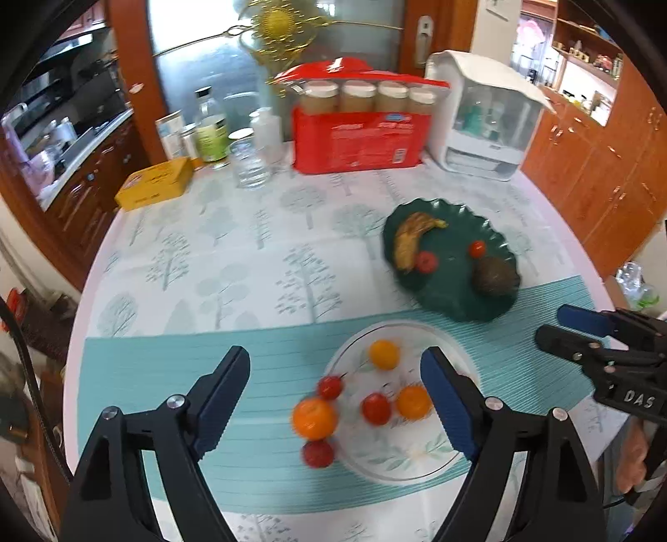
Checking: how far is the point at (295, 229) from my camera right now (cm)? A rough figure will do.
I'd say 40 cm.
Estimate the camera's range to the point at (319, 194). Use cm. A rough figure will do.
The camera is 46 cm from the point at (319, 194).
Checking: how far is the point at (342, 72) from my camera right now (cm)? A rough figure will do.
The depth is 32 cm.
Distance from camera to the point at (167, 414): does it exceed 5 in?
no
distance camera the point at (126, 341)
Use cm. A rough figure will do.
It's roughly 28 cm from the lens.
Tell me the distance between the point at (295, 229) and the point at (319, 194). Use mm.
I'd say 103 mm.
